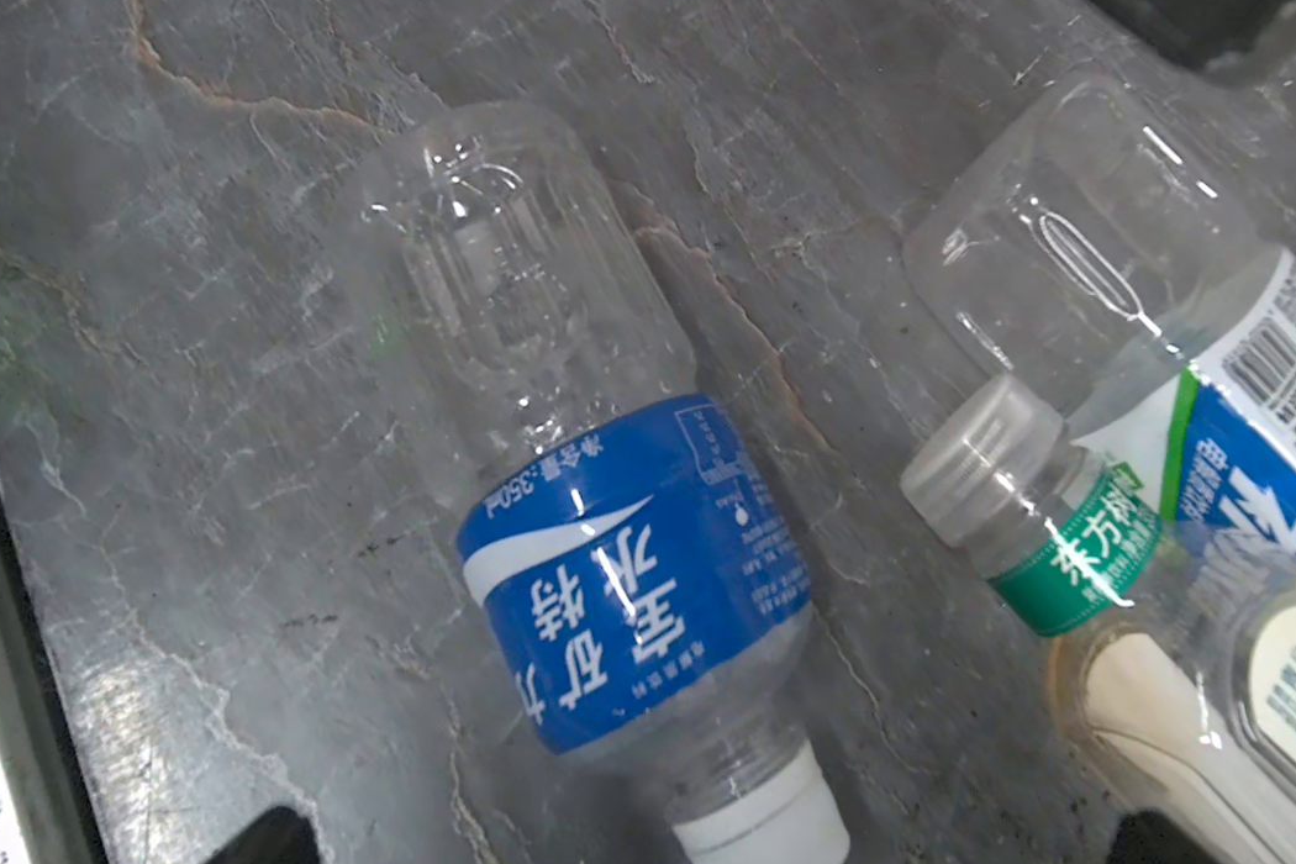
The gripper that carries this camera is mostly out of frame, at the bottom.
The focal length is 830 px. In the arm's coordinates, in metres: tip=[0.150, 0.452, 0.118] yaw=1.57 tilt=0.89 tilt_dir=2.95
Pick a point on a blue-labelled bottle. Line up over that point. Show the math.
Blue-labelled bottle: at (627, 548)
Going straight down, the gripper lands at: (601, 791)
Error right in the image: about -0.004 m
Error up in the image: about 0.040 m
Image right, in the arm's axes = (cos(yaw), sin(yaw)) = (cos(1.57), sin(1.57)) = (0.001, 1.000)
Image up, in the arm's axes = (-sin(yaw), cos(yaw)) = (-1.000, 0.001)
Move = error right * image right + error up * image up = -0.004 * (0.001, 1.000) + 0.040 * (-1.000, 0.001) = (-0.040, -0.004) m
Target = tip + move = (0.150, 0.452) + (-0.040, -0.004) = (0.110, 0.448) m
Length of the move = sqrt((-0.040)^2 + (-0.004)^2) = 0.040 m
Already lined up (within 0.02 m)? 0.040 >= 0.02, so no
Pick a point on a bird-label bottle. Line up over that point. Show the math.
Bird-label bottle: at (1236, 702)
Going straight down, the gripper lands at: (601, 791)
Error right in the image: about 0.124 m
Error up in the image: about 0.016 m
Image right, in the arm's axes = (cos(yaw), sin(yaw)) = (cos(1.57), sin(1.57)) = (0.001, 1.000)
Image up, in the arm's axes = (-sin(yaw), cos(yaw)) = (-1.000, 0.001)
Move = error right * image right + error up * image up = 0.124 * (0.001, 1.000) + 0.016 * (-1.000, 0.001) = (-0.016, 0.124) m
Target = tip + move = (0.150, 0.452) + (-0.016, 0.124) = (0.134, 0.576) m
Length of the move = sqrt((-0.016)^2 + 0.124^2) = 0.125 m
Already lined up (within 0.02 m)? 0.125 >= 0.02, so no
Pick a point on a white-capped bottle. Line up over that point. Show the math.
White-capped bottle: at (1088, 270)
Going straight down, the gripper lands at: (601, 791)
Error right in the image: about 0.107 m
Error up in the image: about 0.109 m
Image right, in the arm's axes = (cos(yaw), sin(yaw)) = (cos(1.57), sin(1.57)) = (0.001, 1.000)
Image up, in the arm's axes = (-sin(yaw), cos(yaw)) = (-1.000, 0.001)
Move = error right * image right + error up * image up = 0.107 * (0.001, 1.000) + 0.109 * (-1.000, 0.001) = (-0.109, 0.107) m
Target = tip + move = (0.150, 0.452) + (-0.109, 0.107) = (0.041, 0.559) m
Length of the move = sqrt((-0.109)^2 + 0.107^2) = 0.153 m
Already lined up (within 0.02 m)? 0.153 >= 0.02, so no
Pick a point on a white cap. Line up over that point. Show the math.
White cap: at (767, 847)
Going straight down, the gripper lands at: (601, 791)
Error right in the image: about 0.026 m
Error up in the image: about -0.007 m
Image right, in the arm's axes = (cos(yaw), sin(yaw)) = (cos(1.57), sin(1.57)) = (0.001, 1.000)
Image up, in the arm's axes = (-sin(yaw), cos(yaw)) = (-1.000, 0.001)
Move = error right * image right + error up * image up = 0.026 * (0.001, 1.000) + (-0.007) * (-1.000, 0.001) = (0.007, 0.026) m
Target = tip + move = (0.150, 0.452) + (0.007, 0.026) = (0.157, 0.478) m
Length of the move = sqrt(0.007^2 + 0.026^2) = 0.027 m
Already lined up (within 0.02 m)? 0.027 >= 0.02, so no
